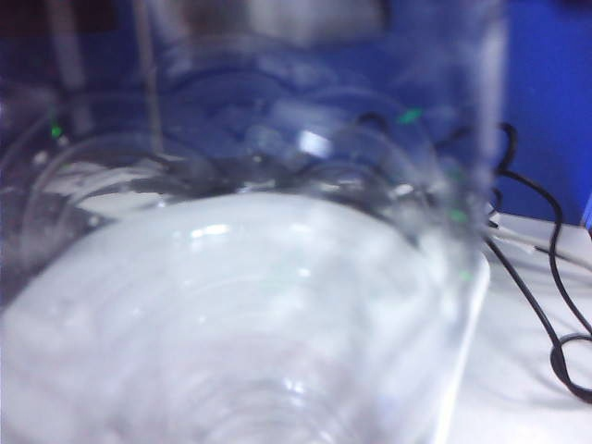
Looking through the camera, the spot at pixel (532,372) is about 0.24 metres away.
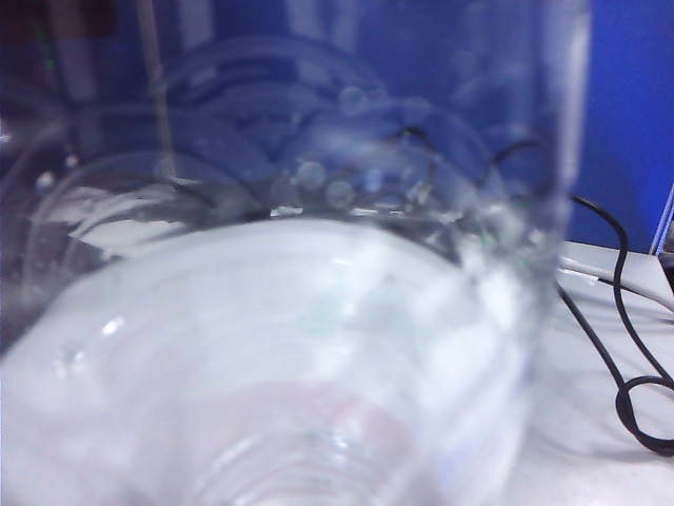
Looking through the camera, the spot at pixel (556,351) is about 0.28 metres away.
